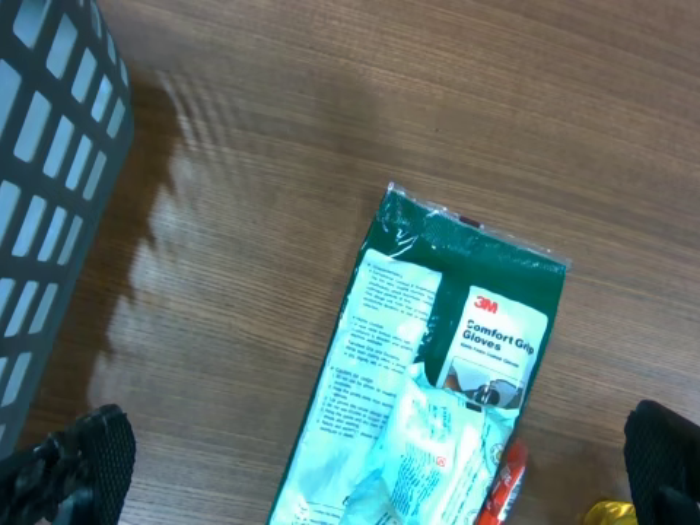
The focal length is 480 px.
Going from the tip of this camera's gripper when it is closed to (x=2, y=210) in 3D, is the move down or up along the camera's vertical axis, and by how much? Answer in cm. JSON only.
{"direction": "up", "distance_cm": 5.3}

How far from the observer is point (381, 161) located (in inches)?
12.76

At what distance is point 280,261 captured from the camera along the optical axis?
0.310 m

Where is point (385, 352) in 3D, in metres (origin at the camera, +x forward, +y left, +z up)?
(0.292, -0.023, -0.055)

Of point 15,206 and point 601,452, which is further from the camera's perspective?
point 601,452

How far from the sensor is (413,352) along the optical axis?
293 mm

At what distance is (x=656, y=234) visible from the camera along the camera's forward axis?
33.1 centimetres

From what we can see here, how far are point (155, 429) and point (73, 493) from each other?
0.234 meters

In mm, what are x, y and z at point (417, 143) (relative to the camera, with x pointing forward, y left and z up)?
(327, -48, 83)

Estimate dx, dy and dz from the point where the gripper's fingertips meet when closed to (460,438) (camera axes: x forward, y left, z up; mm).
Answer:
(161, -55, -63)

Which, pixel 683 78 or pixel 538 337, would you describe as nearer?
pixel 538 337

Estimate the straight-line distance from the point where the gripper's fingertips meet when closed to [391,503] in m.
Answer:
0.198

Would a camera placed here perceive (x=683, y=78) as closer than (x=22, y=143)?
No

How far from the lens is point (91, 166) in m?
0.251

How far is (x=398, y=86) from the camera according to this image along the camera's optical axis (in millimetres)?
332

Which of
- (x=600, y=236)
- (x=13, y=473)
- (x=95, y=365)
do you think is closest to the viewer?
(x=13, y=473)

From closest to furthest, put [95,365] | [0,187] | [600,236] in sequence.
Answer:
1. [0,187]
2. [95,365]
3. [600,236]

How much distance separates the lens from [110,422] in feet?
0.293

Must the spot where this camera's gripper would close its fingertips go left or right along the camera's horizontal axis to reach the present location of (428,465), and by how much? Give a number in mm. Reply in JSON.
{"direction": "right", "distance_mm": 38}

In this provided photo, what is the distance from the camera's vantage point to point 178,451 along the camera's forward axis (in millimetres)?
292

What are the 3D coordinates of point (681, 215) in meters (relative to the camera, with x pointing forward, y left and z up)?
(0.335, -0.247, 0.035)

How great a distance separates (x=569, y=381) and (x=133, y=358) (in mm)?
283

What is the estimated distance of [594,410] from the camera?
0.312 m

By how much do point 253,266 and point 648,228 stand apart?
11.13 inches

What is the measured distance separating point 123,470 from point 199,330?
0.214 m

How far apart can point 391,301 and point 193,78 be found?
0.199m

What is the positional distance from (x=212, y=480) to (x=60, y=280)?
0.474 feet
